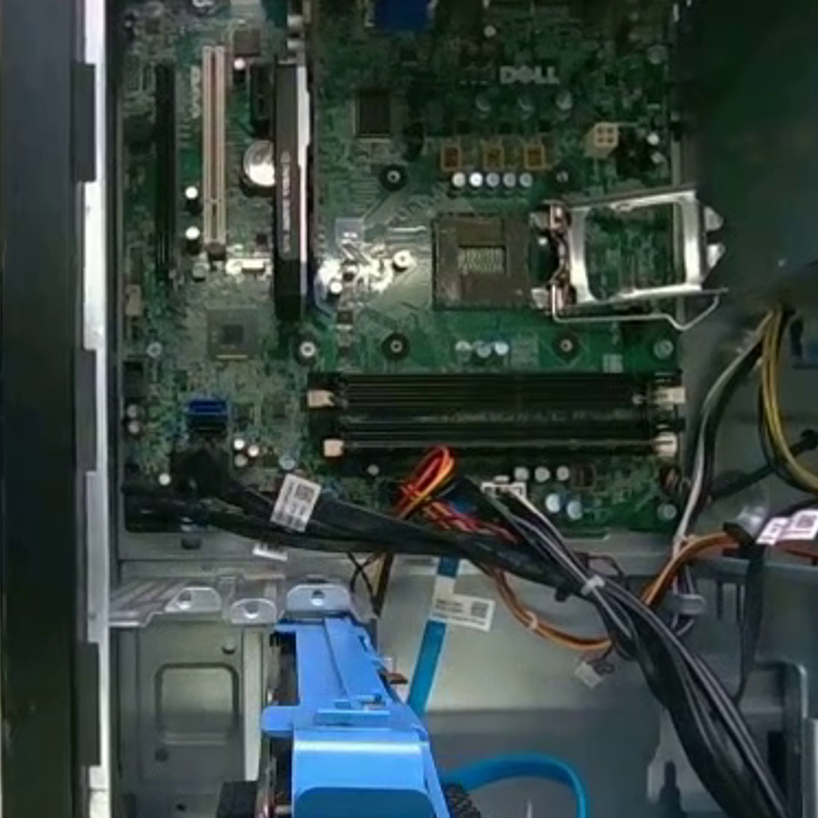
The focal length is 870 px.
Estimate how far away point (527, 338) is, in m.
0.381
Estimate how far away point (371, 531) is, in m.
0.309
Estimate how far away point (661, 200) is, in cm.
36.3
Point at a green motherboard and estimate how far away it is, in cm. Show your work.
Position in the image: (446, 128)
Opposite edges: (398, 31), (398, 481)
Apparent size = 481 - 31 = 450 px
Real size ~ 20.0 cm
Depth = focal length * real size / apparent size = 870 * 20.0 / 450 = 38.7 cm
